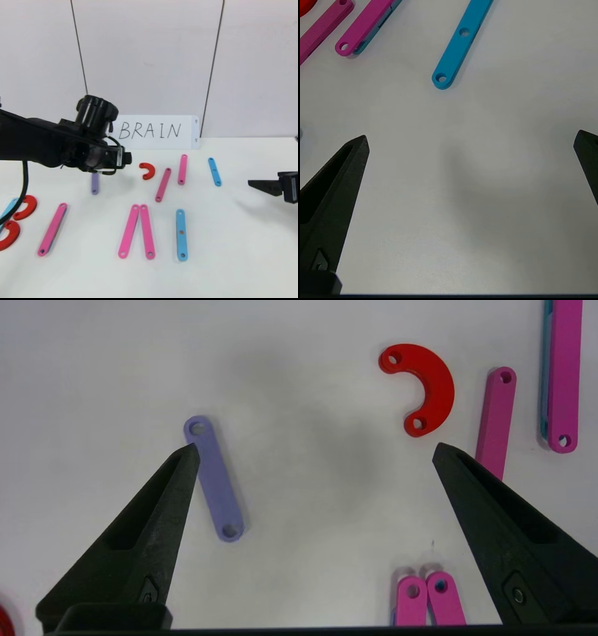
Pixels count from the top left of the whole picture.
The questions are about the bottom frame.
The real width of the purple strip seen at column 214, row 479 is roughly 2 cm.
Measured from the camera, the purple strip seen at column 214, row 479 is 20 cm away.
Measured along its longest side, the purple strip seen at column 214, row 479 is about 9 cm.
